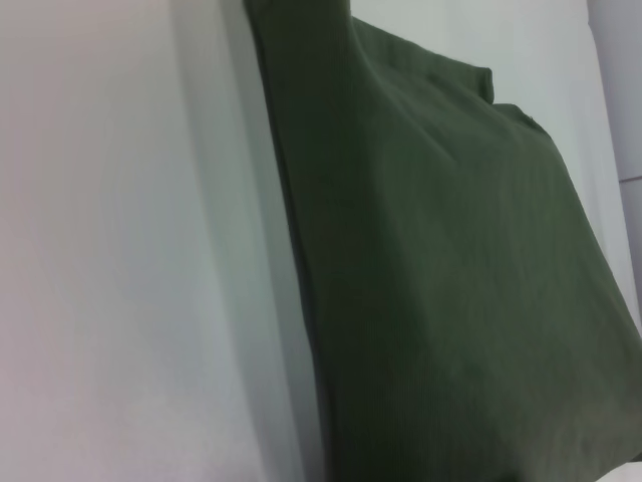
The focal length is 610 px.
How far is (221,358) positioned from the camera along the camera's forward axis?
170mm

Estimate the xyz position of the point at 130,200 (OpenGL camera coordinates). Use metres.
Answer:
(-0.046, 0.011, -0.154)

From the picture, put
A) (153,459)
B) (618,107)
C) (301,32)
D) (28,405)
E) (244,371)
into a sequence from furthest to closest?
(618,107) > (301,32) > (244,371) > (153,459) > (28,405)

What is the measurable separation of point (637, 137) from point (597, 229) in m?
0.24

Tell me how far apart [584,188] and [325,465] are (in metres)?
0.49

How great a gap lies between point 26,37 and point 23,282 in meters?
0.06

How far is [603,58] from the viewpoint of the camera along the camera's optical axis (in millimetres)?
802

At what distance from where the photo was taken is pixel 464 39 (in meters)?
0.38

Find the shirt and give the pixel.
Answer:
[451,271]

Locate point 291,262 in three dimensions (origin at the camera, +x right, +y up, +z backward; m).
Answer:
(-0.008, -0.006, -0.203)

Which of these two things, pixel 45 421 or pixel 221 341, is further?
pixel 221 341

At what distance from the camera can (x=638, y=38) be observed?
77.9 centimetres

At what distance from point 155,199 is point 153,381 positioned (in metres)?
0.05

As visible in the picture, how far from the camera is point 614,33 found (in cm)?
79.6

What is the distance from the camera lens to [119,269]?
148mm

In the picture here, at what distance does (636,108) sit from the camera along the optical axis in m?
0.78

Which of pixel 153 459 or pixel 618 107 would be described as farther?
pixel 618 107

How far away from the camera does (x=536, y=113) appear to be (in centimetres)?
49.4
